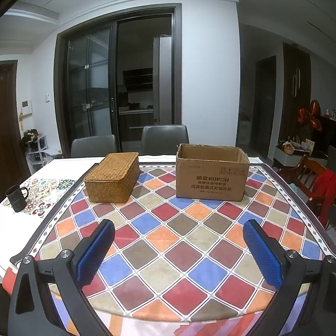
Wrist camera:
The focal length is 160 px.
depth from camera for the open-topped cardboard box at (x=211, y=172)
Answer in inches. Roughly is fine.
About 19 in from the camera.
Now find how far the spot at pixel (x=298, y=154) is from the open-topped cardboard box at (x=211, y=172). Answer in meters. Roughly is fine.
Straight line: 2.45 m.
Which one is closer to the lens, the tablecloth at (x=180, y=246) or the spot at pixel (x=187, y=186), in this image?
Going with the tablecloth at (x=180, y=246).
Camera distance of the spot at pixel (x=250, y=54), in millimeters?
That's 2634 mm.
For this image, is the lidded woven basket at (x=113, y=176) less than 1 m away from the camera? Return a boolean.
true
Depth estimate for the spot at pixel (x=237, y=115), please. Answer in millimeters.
1495 mm.
